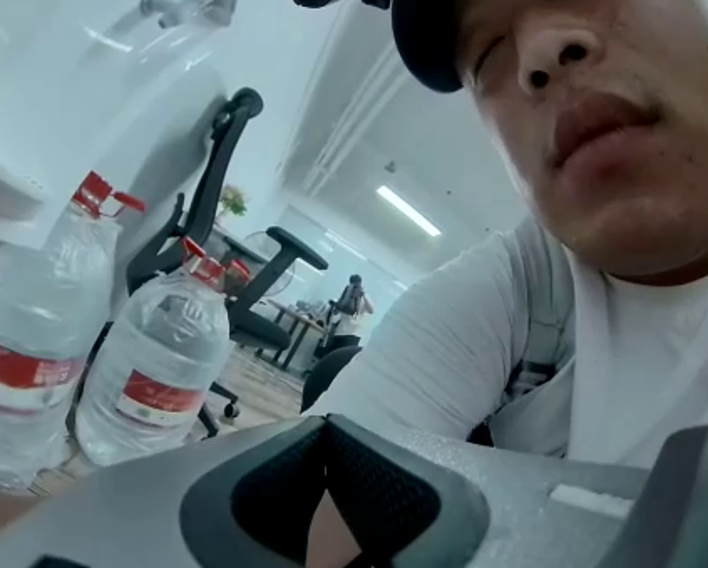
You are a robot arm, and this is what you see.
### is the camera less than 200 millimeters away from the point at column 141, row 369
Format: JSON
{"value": false}

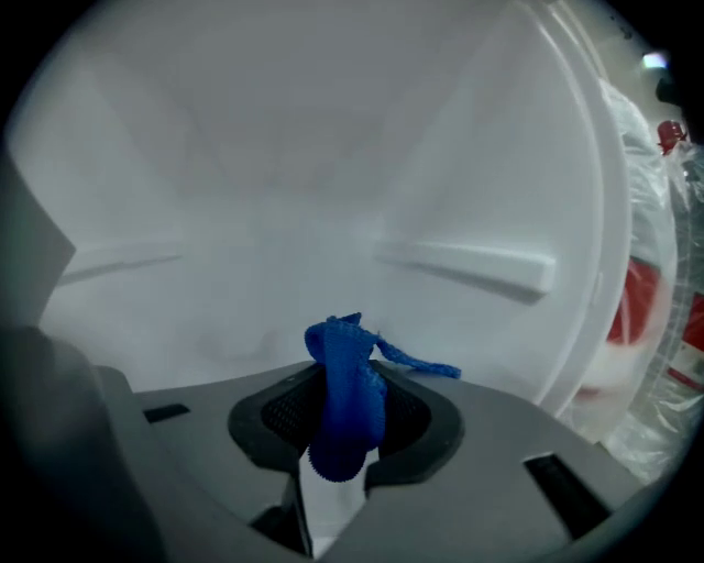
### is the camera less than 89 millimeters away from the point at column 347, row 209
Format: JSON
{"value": false}

